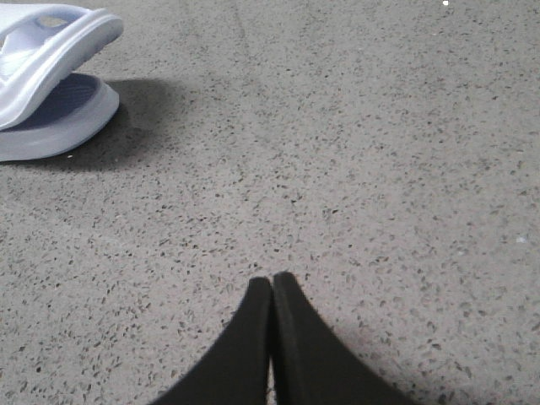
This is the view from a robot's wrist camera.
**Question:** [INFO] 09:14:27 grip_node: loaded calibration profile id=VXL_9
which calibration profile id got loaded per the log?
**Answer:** The loaded calibration profile id is VXL_9.

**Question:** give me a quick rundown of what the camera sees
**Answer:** A speckled stone-like surface with a curved white object partly in view at the top left and dark gripper tips at the bottom.

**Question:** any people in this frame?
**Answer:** No, nobody in view.

**Question:** How far is it from pixel (272, 340) over to the point at pixel (51, 51)? Roughly is fine. Tell me briefly.
**Answer:** roughly 19 centimeters

**Question:** Which is farther away in this picture, pixel (524, 122) or pixel (308, 97)? Tell me briefly.
**Answer:** Looks like pixel (308, 97).

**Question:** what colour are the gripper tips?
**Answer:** Black or very dark grey.

**Question:** distance camera pixel (39, 94)
Roughly is fine. Tell me briefly.
**Answer:** I'd say 21 centimeters.

**Question:** Quick one: depth of pixel (65, 366)? Roughly is fine. Tell me briefly.
**Answer:** Looks like 18 centimeters.

